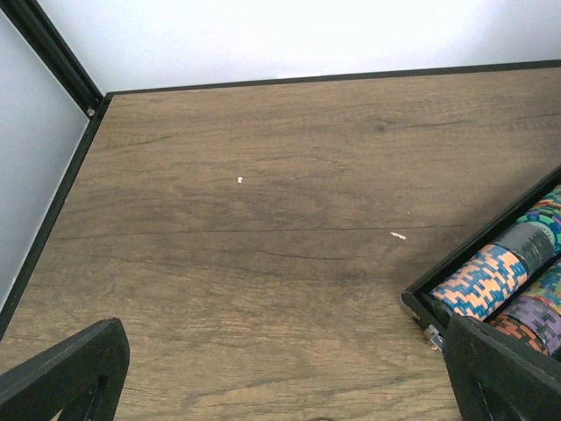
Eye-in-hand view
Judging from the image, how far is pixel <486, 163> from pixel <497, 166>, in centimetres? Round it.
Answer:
1
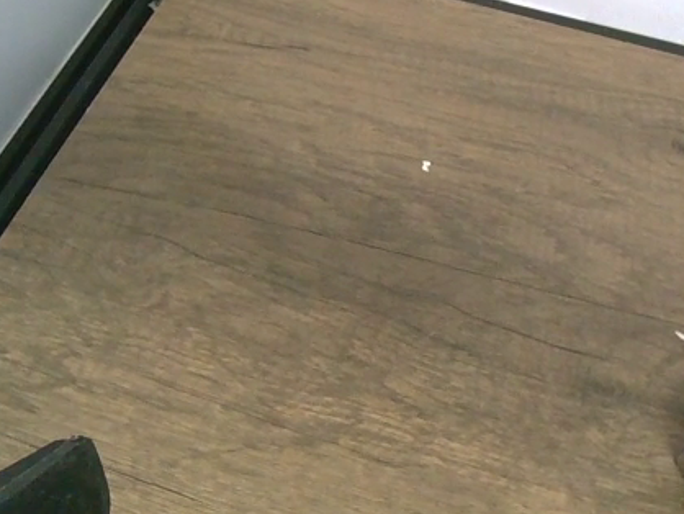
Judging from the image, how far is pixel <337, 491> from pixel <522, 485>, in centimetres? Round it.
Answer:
9
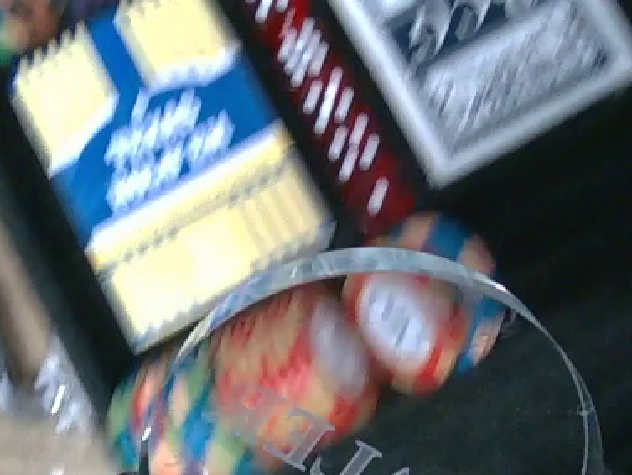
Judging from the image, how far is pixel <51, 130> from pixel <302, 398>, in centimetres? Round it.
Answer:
15
